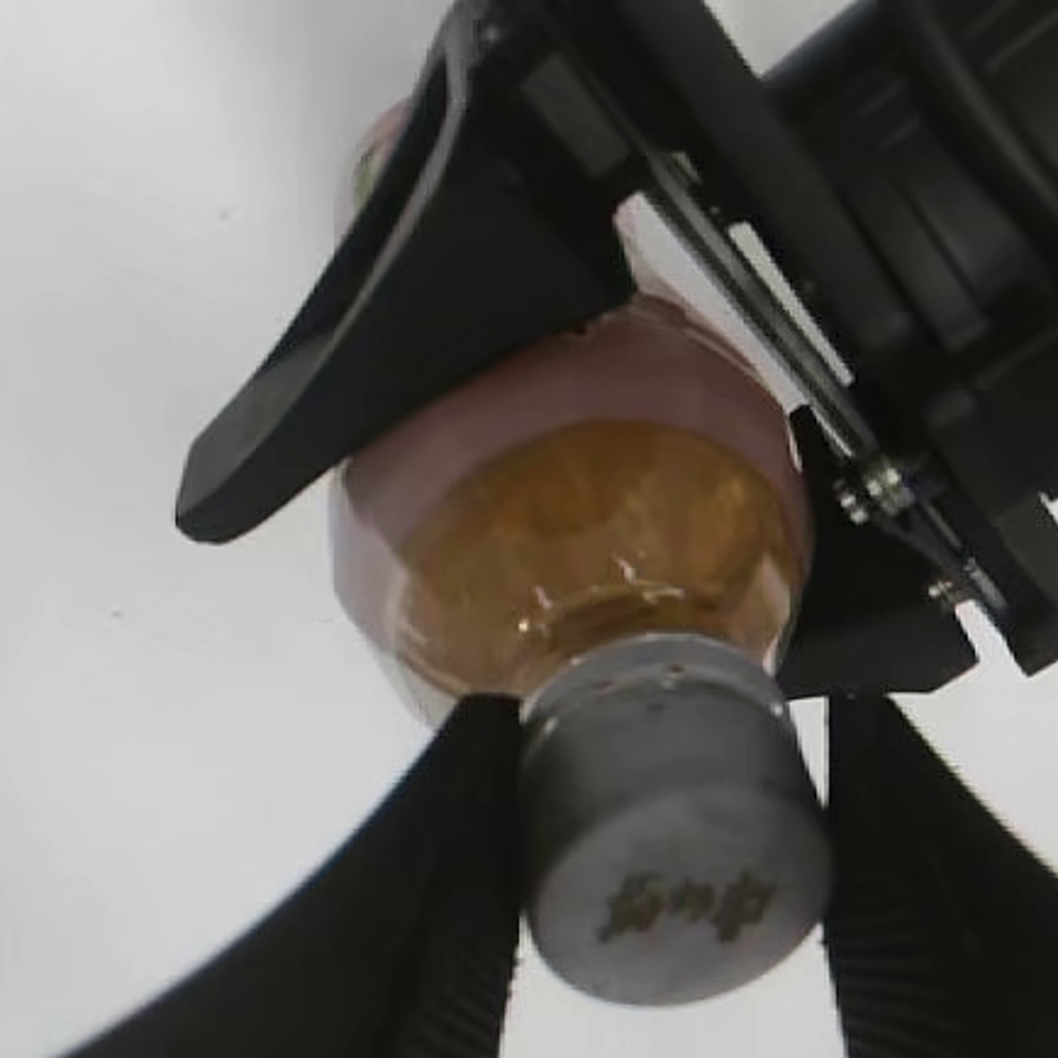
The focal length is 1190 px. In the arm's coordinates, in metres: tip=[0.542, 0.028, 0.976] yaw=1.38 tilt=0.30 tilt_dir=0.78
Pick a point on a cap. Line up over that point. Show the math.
Cap: at (676, 839)
Where the gripper would land: (679, 791)
Gap right in the picture ≈ -0.004 m
Gap up in the picture ≈ 0.009 m (as if seen from straight overhead; perspective puts the point's pixel below the landing spot)
Picture right, in the arm's axes = (cos(yaw), sin(yaw)) = (cos(1.38), sin(1.38)) = (0.190, 0.982)
Picture up, in the arm's axes = (-sin(yaw), cos(yaw)) = (-0.982, 0.190)
Move = gap right × picture right + gap up × picture up = -0.004 × (0.190, 0.982) + 0.009 × (-0.982, 0.190) = (-0.010, -0.002) m
New position = tip + move = (0.542, 0.028) + (-0.010, -0.002) = (0.532, 0.026) m
Length of the move = √((-0.010)² + (-0.002)²) = 0.010 m
Lined up before the move (within 0.02 m)? 0.010 < 0.02, so yes
